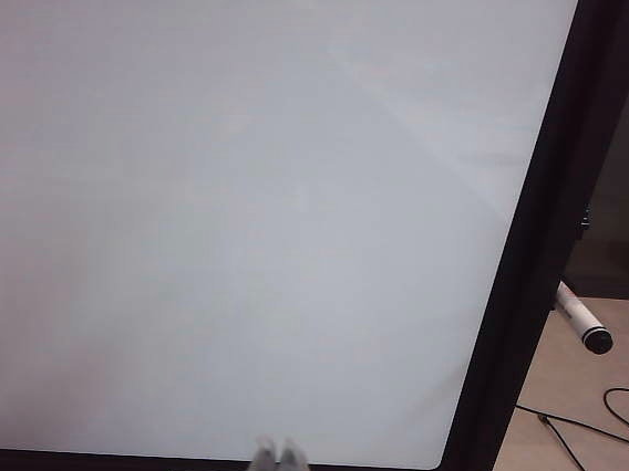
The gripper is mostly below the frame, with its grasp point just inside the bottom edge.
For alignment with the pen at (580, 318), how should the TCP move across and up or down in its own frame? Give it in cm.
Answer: 16.1 right, then 10.7 down
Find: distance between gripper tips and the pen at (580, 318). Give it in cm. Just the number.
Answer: 26.7
